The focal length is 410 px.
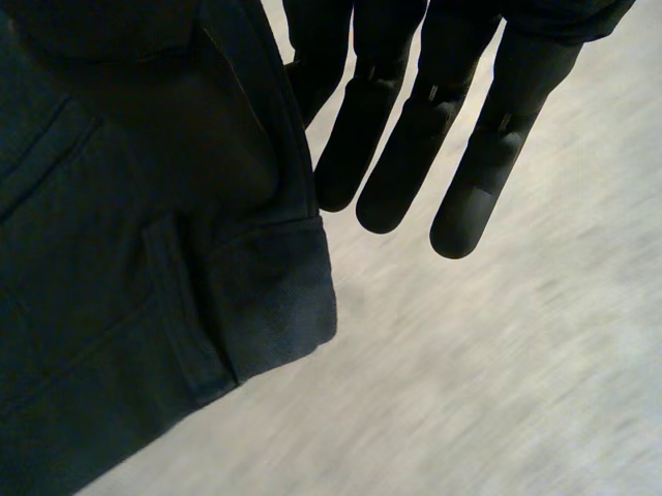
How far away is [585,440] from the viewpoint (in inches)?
24.08

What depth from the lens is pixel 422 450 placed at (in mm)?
580

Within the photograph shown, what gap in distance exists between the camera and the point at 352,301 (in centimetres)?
60.0

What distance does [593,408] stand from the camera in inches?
24.52

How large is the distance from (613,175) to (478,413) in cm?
47.9

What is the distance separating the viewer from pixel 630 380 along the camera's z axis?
0.64 metres

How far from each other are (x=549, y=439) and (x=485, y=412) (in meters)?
0.11

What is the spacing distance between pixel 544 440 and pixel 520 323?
17.4 cm

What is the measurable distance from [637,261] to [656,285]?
0.05m

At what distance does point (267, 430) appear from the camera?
0.55 meters

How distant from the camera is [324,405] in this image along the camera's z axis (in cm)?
56.9

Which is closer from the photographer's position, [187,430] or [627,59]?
[187,430]

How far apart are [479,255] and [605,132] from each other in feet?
1.13

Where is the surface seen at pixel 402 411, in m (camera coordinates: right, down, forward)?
(0.109, 0.241, 0.585)

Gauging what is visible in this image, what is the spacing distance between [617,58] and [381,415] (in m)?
0.77

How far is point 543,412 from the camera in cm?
61.3

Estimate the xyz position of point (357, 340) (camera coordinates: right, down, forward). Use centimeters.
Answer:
(4.4, 13.9, 59.1)

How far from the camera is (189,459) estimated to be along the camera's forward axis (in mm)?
528

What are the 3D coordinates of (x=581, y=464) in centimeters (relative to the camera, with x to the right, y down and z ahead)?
(38.1, 33.0, 60.4)
